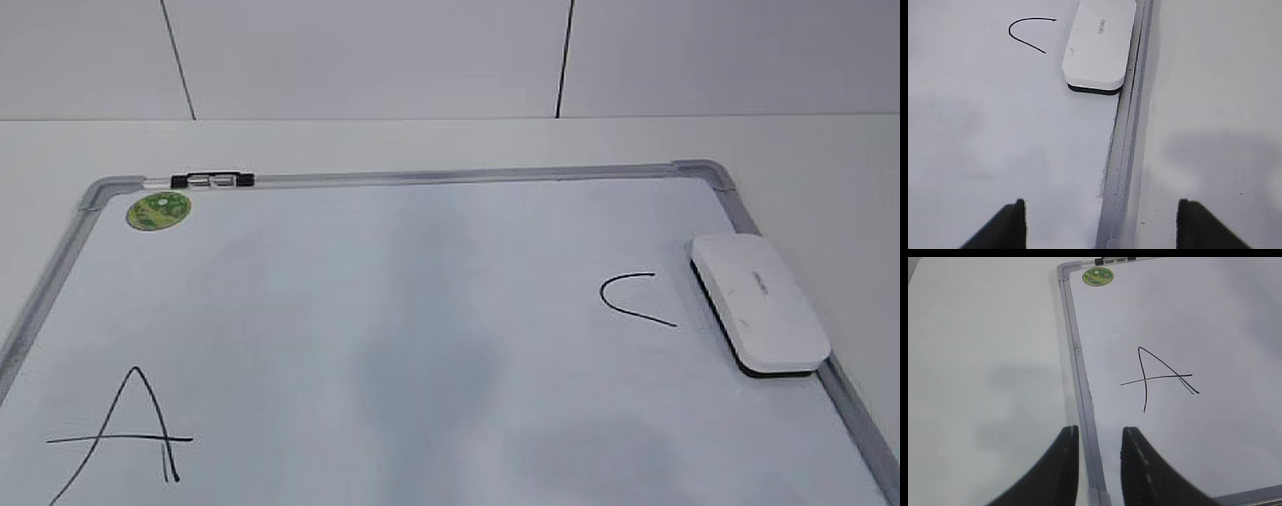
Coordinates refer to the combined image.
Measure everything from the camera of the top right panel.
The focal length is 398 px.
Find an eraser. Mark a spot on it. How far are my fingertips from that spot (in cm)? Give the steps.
Where the fingertips would meet: pixel (1099, 228), depth ≈ 12.1 cm
Eraser: pixel (1097, 43), depth ≈ 39.3 cm
Ahead = object depth - fingertip depth = 39.3 - 12.1 = 27.2 cm
Right of the fingertips ≈ -0.4 cm
Down from the fingertips ≈ -12.5 cm
Total distance = sqrt(ahead^2 + right^2 + down^2) = sqrt(27.2^2 + (-0.4)^2 + (-12.5)^2) = 29.9 cm
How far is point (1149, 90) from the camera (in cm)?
41.0
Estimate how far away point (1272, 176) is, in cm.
35.2
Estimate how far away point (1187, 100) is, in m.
0.402
